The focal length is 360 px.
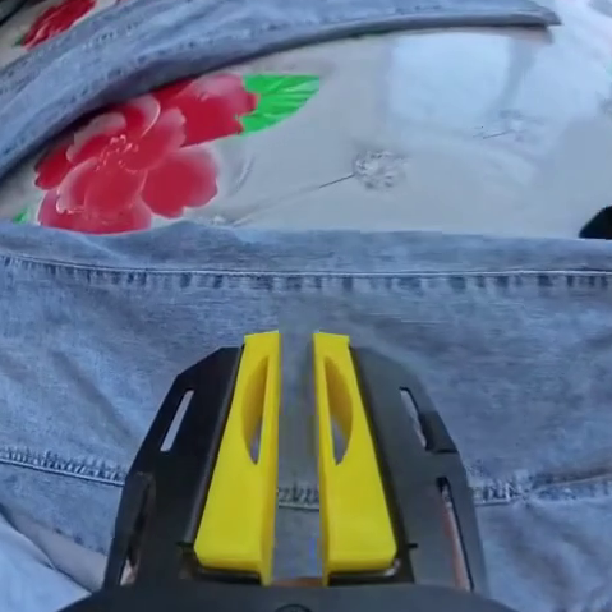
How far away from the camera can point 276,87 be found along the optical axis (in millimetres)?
239

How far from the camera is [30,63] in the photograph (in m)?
0.313

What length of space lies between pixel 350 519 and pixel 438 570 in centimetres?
2.0

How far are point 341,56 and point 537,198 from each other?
0.573 feet

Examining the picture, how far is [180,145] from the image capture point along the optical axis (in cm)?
23.5

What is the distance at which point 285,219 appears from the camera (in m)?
0.210

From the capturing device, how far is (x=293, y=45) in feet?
0.817

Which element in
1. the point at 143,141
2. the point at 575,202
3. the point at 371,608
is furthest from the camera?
the point at 143,141

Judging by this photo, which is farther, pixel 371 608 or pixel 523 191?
pixel 523 191

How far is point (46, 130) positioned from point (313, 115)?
23.4 centimetres

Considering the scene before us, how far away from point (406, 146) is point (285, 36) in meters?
0.144

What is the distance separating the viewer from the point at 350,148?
0.217 m

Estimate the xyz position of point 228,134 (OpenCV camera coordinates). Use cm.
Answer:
(-5.2, -12.0, 23.2)

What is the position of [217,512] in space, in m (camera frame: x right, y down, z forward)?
(-0.017, 0.040, 0.061)

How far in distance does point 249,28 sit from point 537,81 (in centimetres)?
23.4

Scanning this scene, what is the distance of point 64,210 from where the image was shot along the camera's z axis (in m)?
0.235

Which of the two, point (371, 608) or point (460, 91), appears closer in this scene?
point (371, 608)

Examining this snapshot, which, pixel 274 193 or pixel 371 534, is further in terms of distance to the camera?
pixel 274 193

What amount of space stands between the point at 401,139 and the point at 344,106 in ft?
0.156

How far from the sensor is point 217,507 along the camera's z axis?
6.2 centimetres

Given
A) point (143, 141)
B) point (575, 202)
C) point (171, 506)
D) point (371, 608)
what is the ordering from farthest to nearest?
point (143, 141), point (575, 202), point (171, 506), point (371, 608)

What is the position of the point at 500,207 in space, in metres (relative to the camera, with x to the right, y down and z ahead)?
(0.117, -0.061, 0.196)

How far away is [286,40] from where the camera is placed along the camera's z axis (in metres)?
0.246
